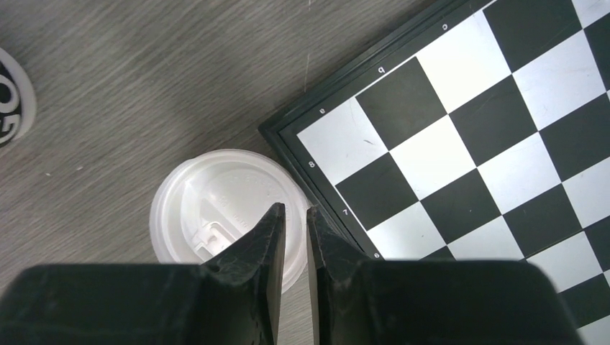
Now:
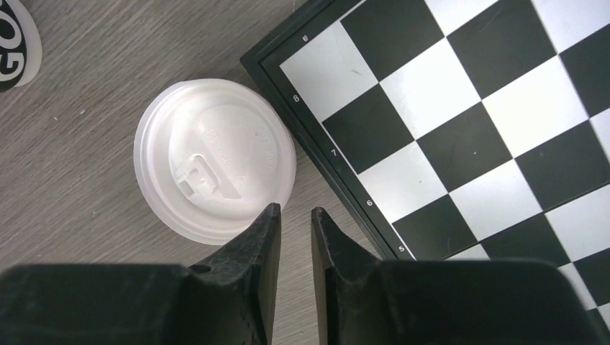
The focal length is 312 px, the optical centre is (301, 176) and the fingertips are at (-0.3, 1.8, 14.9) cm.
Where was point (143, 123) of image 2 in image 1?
[158, 190]
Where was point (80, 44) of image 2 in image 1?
[80, 101]
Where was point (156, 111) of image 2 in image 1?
[171, 181]
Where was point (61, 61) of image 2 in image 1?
[58, 118]
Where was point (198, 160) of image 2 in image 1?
[215, 227]
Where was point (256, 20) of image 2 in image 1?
[269, 85]
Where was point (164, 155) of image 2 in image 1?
[178, 219]
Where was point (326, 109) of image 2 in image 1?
[340, 174]
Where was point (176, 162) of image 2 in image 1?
[191, 230]
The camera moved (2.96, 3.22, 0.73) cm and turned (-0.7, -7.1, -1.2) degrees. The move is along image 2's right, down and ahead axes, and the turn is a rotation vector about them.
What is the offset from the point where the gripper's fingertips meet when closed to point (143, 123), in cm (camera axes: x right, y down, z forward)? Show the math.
Match in image 1: (158, 190)
Lens distortion: small
Corrected for the turn = (158, 190) rotated by (0.7, 7.1, 1.2) degrees = (202, 183)
Parallax in y = 183 - 123 = 60 px
Pixels from centre = 183 - 176 = 7 px
Depth = (focal length * move down - pixels from centre * move ahead) / parallax = (312 * 3.22 - 7 * 0.73) / 60 = (1004.64 - 5.11) / 60 = 999.53 / 60 = 16.7 cm
Right of the camera = (x - centre x) * depth / focal length = (143 - 301) * 16.7 / 312 = -8.5 cm
Down from the camera = (y - centre y) * depth / focal length = (123 - 176) * 16.7 / 312 = -2.8 cm
From the fingertips = (right, down, depth) - fingertips = (-8.5, -2.8, 16.7) - (-0.3, 1.8, 14.9) = (-8.2, -4.6, 1.8) cm
Between the fingers? no
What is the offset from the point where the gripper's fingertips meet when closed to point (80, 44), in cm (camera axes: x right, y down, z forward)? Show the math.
Match in image 1: (80, 101)
Lens distortion: small
Corrected for the turn = (80, 101) rotated by (0.7, 7.1, 1.2) degrees = (135, 99)
Parallax in x = 135 - 80 = 55 px
Pixels from centre = 135 - 301 = -166 px
Depth = (focal length * move right - pixels from centre * move ahead) / parallax = (312 * 2.96 - (-166) * 0.73) / 55 = (923.52 - (-121.18)) / 55 = 1044.7 / 55 = 19.0 cm
Right of the camera ~ -13.7 cm
Down from the camera ~ -8.1 cm
From the fingertips = (right, down, depth) - fingertips = (-13.7, -8.1, 19.0) - (-0.3, 1.8, 14.9) = (-13.4, -9.9, 4.1) cm
Between the fingers? no
